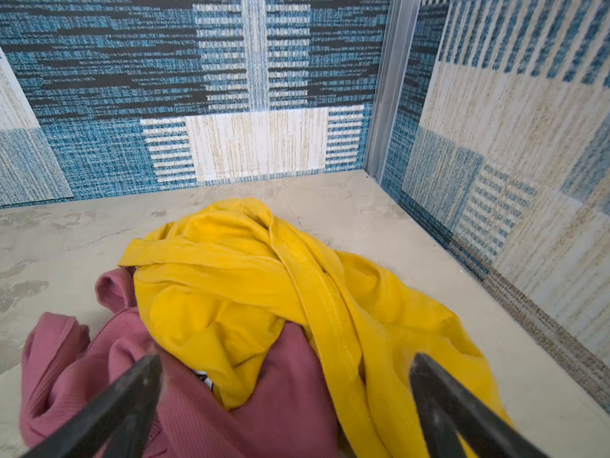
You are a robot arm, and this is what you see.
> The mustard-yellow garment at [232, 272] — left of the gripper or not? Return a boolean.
True
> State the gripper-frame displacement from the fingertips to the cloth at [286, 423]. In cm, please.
Right: 0.1 centimetres, then down: 7.1 centimetres, then forward: 2.1 centimetres
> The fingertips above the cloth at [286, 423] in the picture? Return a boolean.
True
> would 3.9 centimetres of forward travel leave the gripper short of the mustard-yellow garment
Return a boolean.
True
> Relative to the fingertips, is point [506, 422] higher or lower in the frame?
Lower
